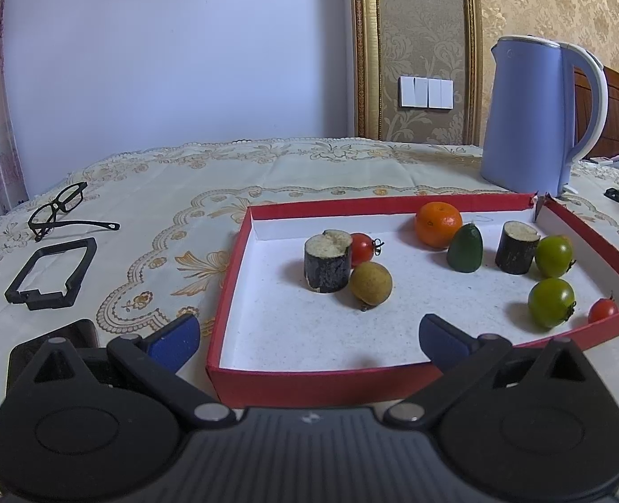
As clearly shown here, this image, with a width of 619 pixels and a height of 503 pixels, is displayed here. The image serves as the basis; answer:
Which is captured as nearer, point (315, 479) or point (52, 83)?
point (315, 479)

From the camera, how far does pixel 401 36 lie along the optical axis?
76.9 centimetres

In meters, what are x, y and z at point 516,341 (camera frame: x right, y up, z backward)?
(0.134, -0.060, -0.180)

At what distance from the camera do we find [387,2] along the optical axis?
717mm

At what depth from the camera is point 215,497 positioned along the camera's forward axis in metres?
0.038

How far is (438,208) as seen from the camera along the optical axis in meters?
0.276

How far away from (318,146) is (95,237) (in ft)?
1.447

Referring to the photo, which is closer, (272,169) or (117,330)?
(117,330)

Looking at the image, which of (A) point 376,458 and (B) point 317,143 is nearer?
(A) point 376,458

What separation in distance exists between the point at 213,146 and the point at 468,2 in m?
0.862

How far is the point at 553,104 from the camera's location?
13.12 inches

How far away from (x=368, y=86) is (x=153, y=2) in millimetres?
708

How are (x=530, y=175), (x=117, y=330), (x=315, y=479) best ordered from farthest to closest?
(x=530, y=175) > (x=117, y=330) > (x=315, y=479)

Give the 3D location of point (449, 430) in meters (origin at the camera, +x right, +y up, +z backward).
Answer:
(0.026, -0.034, -0.053)

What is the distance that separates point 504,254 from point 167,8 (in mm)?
1051

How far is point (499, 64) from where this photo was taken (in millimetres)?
376

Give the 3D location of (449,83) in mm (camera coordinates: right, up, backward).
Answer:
(417, 495, -836)

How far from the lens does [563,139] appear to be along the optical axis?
35.1 cm

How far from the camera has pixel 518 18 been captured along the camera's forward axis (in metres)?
0.766

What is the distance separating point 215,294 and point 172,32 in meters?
0.923

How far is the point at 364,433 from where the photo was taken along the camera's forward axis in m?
0.055

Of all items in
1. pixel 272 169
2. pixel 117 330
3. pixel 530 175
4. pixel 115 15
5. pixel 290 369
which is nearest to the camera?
pixel 290 369

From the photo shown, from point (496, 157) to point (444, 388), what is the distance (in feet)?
1.528
